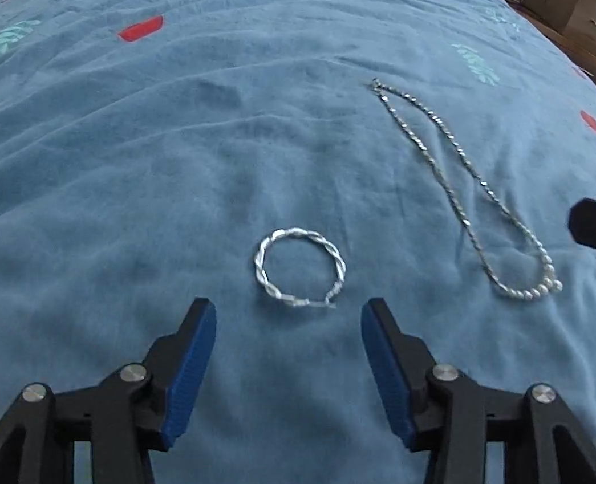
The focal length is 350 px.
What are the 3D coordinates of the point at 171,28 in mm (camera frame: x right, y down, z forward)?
(-107, -179, 242)

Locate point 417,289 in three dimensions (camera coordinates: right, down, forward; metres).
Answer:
(0.054, 0.022, 0.152)

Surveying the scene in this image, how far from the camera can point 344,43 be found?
10.58 inches

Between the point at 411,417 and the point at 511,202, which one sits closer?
the point at 411,417

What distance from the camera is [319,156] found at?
18.4 centimetres

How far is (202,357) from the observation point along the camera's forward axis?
0.325 ft

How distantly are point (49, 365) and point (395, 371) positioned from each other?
12.7 centimetres

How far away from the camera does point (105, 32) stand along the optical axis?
9.10 inches

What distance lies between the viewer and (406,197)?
179mm

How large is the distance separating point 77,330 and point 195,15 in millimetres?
284

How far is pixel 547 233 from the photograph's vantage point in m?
0.185

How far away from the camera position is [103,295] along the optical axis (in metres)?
0.127

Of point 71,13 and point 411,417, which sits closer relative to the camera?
point 411,417

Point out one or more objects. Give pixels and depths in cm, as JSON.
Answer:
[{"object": "blue patterned bedspread", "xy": [122, 149], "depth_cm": 16.5}]

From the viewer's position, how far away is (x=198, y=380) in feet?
0.308

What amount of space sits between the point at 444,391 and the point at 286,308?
0.079 meters

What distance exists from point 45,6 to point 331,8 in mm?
362

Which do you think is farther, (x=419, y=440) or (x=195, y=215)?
(x=195, y=215)
